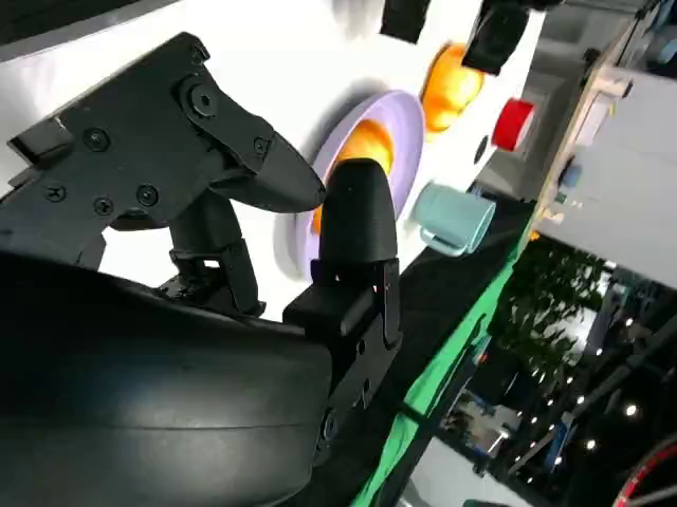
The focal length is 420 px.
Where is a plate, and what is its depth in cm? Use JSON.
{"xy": [407, 117], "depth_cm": 39.7}
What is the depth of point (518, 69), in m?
0.731
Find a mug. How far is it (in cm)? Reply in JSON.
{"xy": [454, 216], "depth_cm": 56.7}
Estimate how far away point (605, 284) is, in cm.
424.4
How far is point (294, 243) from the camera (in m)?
0.357
